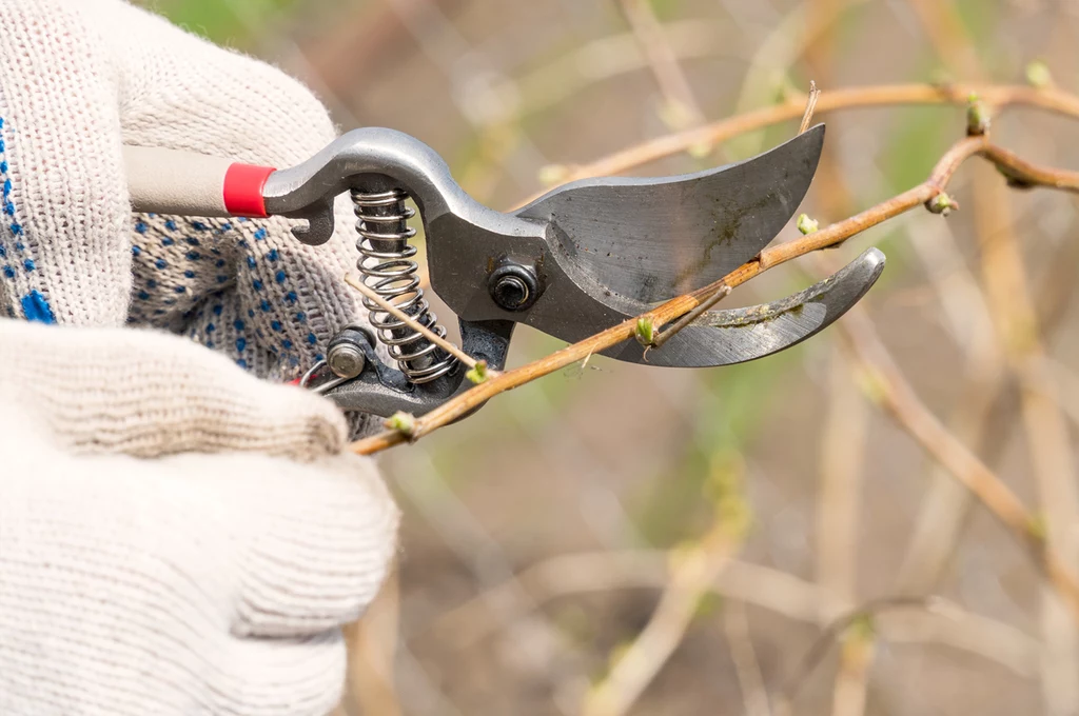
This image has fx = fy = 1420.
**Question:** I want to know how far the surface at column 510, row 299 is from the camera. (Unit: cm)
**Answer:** Approx. 26.9 cm.

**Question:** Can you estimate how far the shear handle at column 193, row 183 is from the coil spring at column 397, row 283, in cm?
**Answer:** Approx. 4.2 cm.

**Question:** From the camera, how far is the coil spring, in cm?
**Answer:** Approx. 27.2 cm.

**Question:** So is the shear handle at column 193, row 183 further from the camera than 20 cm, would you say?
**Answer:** Yes.

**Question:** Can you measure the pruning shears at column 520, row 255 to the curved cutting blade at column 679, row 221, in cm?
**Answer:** Approx. 3.1 cm.

